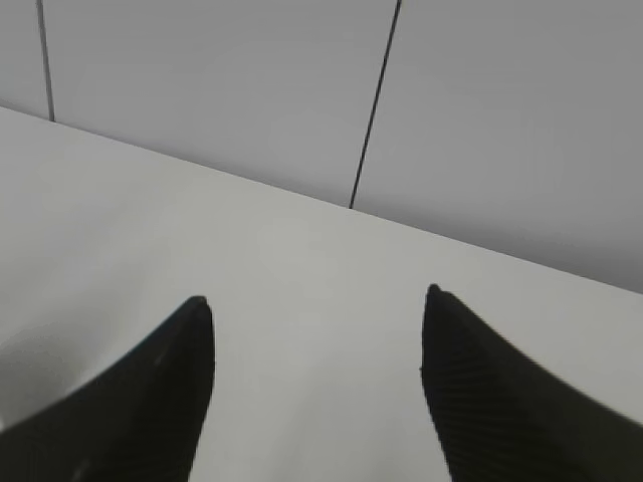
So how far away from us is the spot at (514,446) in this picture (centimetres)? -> 7.0 centimetres or so.
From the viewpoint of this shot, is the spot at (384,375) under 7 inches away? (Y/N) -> N
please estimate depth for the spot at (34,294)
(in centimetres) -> Somewhere near 39.6 centimetres.
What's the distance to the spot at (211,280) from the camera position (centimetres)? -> The camera is 44.7 centimetres from the spot at (211,280).
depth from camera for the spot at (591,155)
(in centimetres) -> The spot at (591,155) sits about 52.3 centimetres away.
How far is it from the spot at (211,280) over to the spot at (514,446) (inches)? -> I get 15.7 inches.
